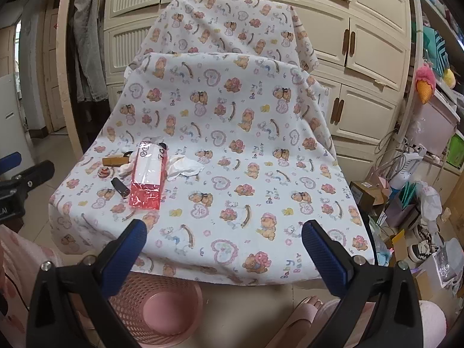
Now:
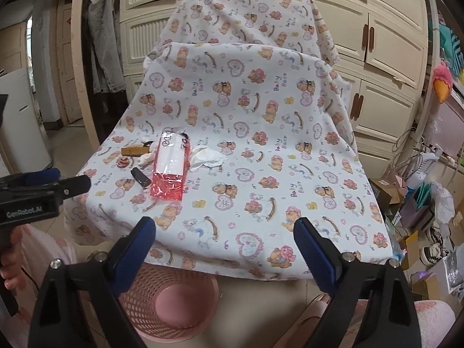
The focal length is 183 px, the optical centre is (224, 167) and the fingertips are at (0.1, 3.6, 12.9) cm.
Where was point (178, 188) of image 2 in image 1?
[155, 197]
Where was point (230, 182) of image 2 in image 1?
[206, 190]
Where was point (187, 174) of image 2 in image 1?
[164, 183]
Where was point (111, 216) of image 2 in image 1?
[93, 225]
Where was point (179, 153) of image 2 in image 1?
[156, 163]
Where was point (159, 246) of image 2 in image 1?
[140, 254]
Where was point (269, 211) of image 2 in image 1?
[243, 219]
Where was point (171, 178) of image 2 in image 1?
[148, 188]
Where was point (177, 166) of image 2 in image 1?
[154, 176]
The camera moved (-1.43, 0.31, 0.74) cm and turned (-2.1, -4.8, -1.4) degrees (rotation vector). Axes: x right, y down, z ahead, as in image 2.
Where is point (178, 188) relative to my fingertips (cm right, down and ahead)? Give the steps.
In image 1: (155, 197)
Lens distortion: small
With the camera's turn undone = (155, 197) rotated by (2.1, 4.8, 1.4) degrees = (172, 188)
Parallax in x = 172 - 178 = -6 px, too small to triangulate
Depth ≈ 26.0 cm
Right of the camera ≈ -6.8 cm
Down from the camera ≈ 3.0 cm
Offset = (right, down, depth) - fingertips = (-6.8, 3.0, 26.0) - (0.1, 3.6, 12.9) = (-6.9, -0.6, 13.1) cm
Would the fingertips close on that exact spot? no
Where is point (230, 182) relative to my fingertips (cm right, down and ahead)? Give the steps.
In image 1: (206, 190)
Lens distortion: small
With the camera's turn undone = (206, 190) rotated by (2.1, 4.8, 1.4) degrees = (221, 183)
Parallax in x = 221 - 230 = -9 px, too small to triangulate
Depth ≈ 28.9 cm
Right of the camera = (x - centre x) * depth / focal length = (230 - 224) * 28.9 / 183 = 0.9 cm
Down from the camera = (y - centre y) * depth / focal length = (182 - 167) * 28.9 / 183 = 2.4 cm
Offset = (right, down, depth) - fingertips = (0.9, 2.4, 28.9) - (0.1, 3.6, 12.9) = (0.8, -1.2, 16.0) cm
Would the fingertips close on that exact spot? no
